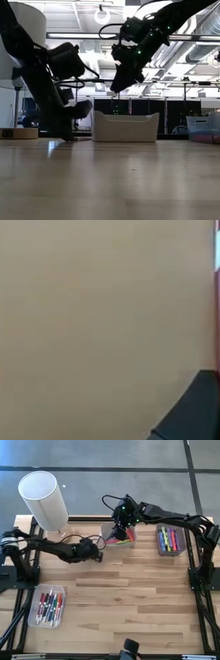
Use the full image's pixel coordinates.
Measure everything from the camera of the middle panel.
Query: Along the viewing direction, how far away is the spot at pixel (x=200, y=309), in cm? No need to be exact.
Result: The depth is 10 cm.
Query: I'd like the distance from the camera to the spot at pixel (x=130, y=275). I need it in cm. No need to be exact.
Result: That's 10 cm.
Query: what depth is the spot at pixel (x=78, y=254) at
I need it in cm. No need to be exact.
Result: I'd say 11 cm.
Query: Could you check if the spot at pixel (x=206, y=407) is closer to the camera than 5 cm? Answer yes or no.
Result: No
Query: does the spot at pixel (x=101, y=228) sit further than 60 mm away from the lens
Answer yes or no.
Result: Yes
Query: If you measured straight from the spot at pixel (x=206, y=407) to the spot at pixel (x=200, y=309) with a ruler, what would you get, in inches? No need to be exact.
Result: Somewhere around 1 in.
